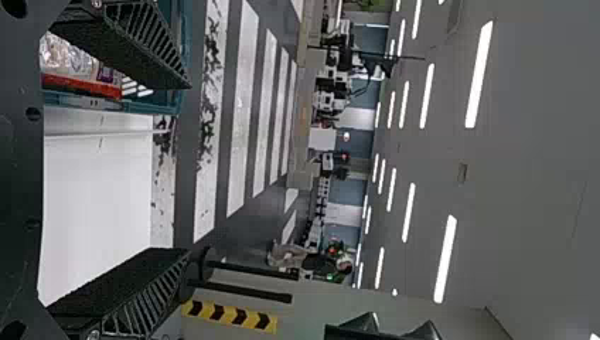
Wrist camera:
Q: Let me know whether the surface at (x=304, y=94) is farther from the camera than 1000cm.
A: No.
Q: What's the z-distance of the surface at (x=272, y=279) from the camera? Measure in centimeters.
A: ~314cm.
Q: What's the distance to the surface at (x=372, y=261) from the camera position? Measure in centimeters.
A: ~981cm.
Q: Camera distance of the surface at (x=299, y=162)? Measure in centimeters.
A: ~736cm.
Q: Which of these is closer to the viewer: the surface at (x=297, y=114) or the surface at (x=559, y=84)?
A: The surface at (x=559, y=84).
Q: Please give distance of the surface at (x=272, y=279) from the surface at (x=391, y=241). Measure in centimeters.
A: ~529cm.
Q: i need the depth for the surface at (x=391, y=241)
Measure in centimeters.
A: ~771cm.
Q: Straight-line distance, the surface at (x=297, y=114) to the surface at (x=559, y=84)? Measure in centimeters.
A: ~506cm.
